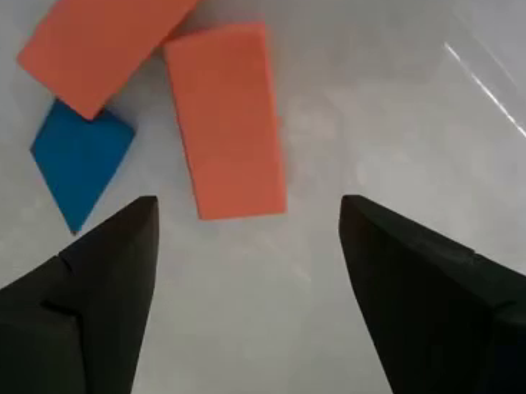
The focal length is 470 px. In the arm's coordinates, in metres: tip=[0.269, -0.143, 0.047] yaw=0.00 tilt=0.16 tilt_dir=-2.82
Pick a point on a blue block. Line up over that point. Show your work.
Blue block: at (83, 159)
Going straight down, the gripper lands at: (270, 148)
Offset right in the picture ~ -0.059 m
Offset up in the picture ~ -0.005 m
Picture right, in the arm's axes = (cos(yaw), sin(yaw)) = (cos(0.00), sin(0.00)) = (1.000, 0.000)
Picture up, in the arm's axes = (-sin(yaw), cos(yaw)) = (0.000, 1.000)
Move = offset right * picture right + offset up * picture up = -0.059 * (1.000, 0.000) + (-0.005) * (0.000, 1.000) = (-0.059, -0.005) m
Goal = tip + move = (0.269, -0.143) + (-0.059, -0.005) = (0.210, -0.148) m
Distance to move = sqrt((-0.059)**2 + (-0.005)**2) = 0.059 m
Already lined up (within 0.02 m)? 0.059 >= 0.02, so no
